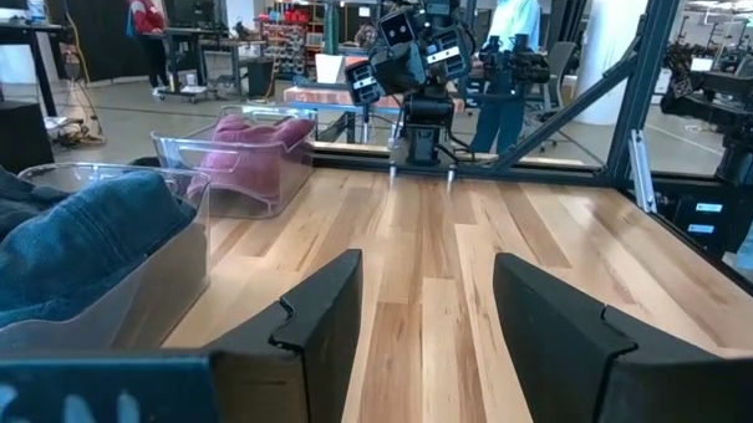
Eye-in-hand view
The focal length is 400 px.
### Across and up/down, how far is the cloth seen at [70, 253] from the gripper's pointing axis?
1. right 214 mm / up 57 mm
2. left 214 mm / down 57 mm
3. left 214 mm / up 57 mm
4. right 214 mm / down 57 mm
2

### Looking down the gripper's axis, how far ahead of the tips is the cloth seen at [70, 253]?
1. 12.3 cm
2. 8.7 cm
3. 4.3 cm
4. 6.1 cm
1

